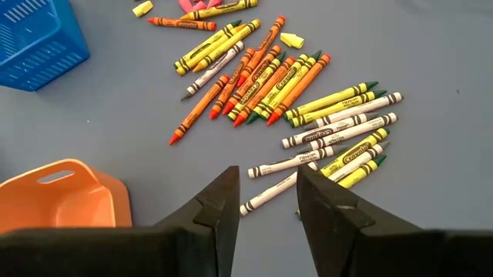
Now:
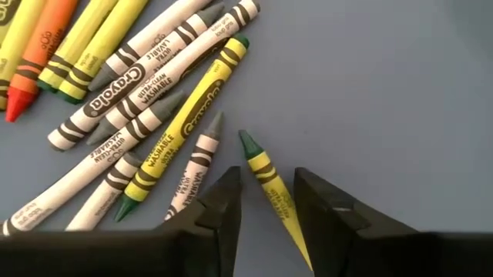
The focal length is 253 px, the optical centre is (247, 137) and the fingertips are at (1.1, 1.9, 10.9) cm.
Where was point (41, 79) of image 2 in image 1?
[286, 113]
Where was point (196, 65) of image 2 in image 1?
[357, 135]
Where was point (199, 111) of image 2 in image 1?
[354, 153]
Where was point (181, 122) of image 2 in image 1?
[344, 156]
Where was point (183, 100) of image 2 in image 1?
[346, 149]
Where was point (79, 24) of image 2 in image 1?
[313, 103]
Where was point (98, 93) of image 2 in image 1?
[307, 131]
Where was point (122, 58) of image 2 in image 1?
[323, 121]
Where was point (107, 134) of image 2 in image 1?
[308, 150]
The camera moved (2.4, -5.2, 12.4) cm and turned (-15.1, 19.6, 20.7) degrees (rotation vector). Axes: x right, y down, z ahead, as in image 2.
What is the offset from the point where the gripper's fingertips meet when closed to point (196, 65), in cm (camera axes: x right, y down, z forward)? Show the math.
Same point in image 1: (357, 135)
Lens distortion: small
Corrected for the turn = (357, 135) rotated by (15.1, -19.6, -20.7) degrees = (249, 47)
Disparity in x = 249 - 196 = 53 px
Pixels from centre = 249 - 247 = 2 px
Depth = (focal length × move right - pixels from centre × move ahead) / disparity = (253 × 2.4 - 2 × 12.4) / 53 = (607.2 - 24.8) / 53 = 582.4 / 53 = 11.0 cm
Right of the camera = (x - centre x) × depth / focal length = (196 - 247) × 11.0 / 253 = -2.2 cm
Down from the camera = (y - centre y) × depth / focal length = (65 - 137) × 11.0 / 253 = -3.1 cm
Offset = (right, down, depth) - fingertips = (-2.2, -3.1, 11.0) - (1.1, 1.9, 10.9) = (-3.3, -5.0, 0.1) cm
Between the fingers? no
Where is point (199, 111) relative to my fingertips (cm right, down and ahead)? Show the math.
Same point in image 1: (354, 153)
Lens distortion: small
Corrected for the turn = (354, 153) rotated by (15.1, -19.6, -20.7) degrees = (252, 65)
Disparity in x = 252 - 199 = 53 px
Pixels from centre = 252 - 247 = 5 px
Depth = (focal length × move right - pixels from centre × move ahead) / disparity = (253 × 2.4 - 5 × 12.4) / 53 = (607.2 - 62) / 53 = 545.2 / 53 = 10.3 cm
Right of the camera = (x - centre x) × depth / focal length = (199 - 247) × 10.3 / 253 = -2.0 cm
Down from the camera = (y - centre y) × depth / focal length = (111 - 137) × 10.3 / 253 = -1.1 cm
Offset = (right, down, depth) - fingertips = (-2.0, -1.1, 10.3) - (1.1, 1.9, 10.9) = (-3.1, -3.0, -0.6) cm
Between the fingers? no
